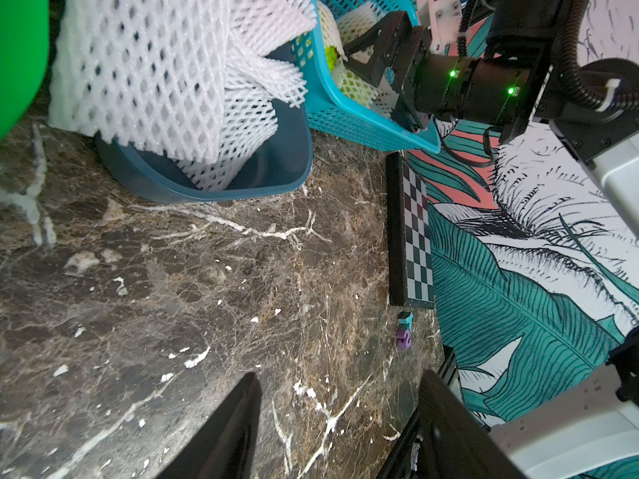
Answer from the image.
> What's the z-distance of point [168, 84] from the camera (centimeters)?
About 14.2 centimeters
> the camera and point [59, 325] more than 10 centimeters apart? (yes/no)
Yes
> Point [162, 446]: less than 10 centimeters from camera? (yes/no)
No
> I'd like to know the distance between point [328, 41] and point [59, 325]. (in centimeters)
About 31.6 centimeters
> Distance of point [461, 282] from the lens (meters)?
About 0.656 meters
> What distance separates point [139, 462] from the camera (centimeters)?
About 19.0 centimeters
